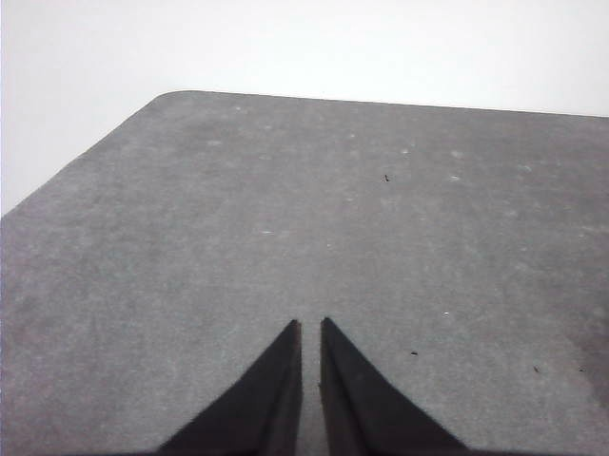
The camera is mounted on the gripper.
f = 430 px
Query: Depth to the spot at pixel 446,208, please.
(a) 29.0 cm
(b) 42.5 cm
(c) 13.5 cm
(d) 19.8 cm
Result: (b)
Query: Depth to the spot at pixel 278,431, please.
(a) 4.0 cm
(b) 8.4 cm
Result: (b)
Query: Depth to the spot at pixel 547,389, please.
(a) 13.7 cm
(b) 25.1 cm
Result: (b)
